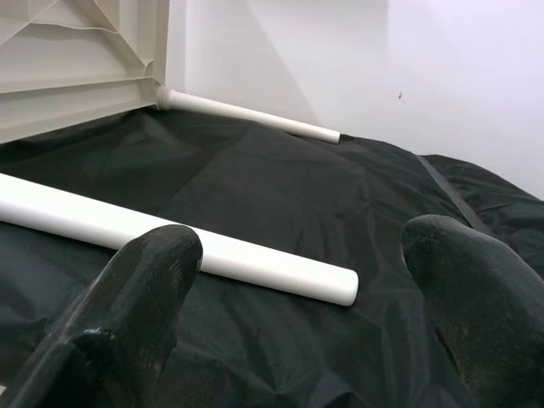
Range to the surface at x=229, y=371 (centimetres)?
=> approx. 19.2 centimetres
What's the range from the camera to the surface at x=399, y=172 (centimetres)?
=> approx. 54.6 centimetres
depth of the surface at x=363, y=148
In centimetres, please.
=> approx. 65.7 centimetres
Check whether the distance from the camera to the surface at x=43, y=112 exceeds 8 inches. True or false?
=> true
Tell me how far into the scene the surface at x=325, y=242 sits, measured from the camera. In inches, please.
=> approx. 11.8 inches
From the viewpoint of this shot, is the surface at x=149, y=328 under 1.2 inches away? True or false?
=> false
